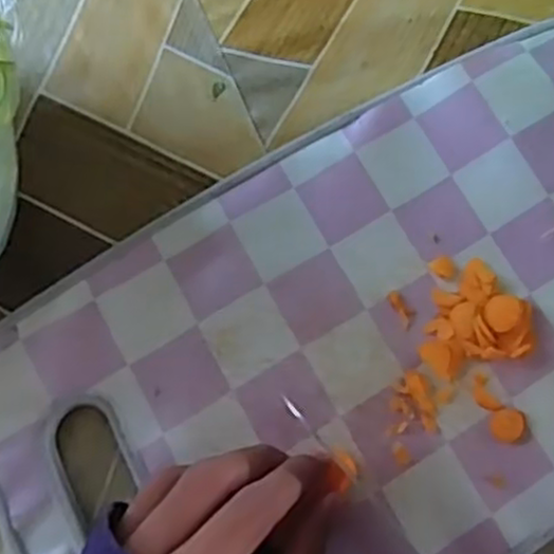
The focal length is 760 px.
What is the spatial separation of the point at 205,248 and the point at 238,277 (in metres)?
0.022

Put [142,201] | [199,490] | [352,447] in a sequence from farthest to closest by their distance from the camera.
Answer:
1. [142,201]
2. [352,447]
3. [199,490]

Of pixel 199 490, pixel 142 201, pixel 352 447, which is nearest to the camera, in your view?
pixel 199 490

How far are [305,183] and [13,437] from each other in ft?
0.567

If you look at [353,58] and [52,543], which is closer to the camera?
[52,543]

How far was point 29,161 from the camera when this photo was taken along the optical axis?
0.420 metres

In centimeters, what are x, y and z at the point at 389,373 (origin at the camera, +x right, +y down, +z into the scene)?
(5.4, 4.5, 36.5)

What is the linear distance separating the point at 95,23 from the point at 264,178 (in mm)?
137

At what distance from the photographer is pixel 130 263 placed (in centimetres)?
39.3

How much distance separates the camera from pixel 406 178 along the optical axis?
0.381 meters

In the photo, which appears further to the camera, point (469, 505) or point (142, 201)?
point (142, 201)

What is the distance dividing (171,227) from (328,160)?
0.275 feet

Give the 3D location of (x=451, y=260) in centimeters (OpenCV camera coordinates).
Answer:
(8.6, -0.8, 37.1)

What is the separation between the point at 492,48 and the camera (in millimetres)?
380

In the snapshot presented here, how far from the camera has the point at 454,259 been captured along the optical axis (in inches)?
14.60

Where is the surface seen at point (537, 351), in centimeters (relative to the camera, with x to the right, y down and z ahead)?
(12.4, 3.6, 35.7)

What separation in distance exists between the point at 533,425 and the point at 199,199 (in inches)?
7.74

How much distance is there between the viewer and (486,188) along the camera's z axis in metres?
0.373

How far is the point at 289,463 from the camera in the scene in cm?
33.3

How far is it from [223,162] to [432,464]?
0.597 feet

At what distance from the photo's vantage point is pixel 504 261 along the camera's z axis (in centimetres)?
36.7

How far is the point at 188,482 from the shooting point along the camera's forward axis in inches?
12.57
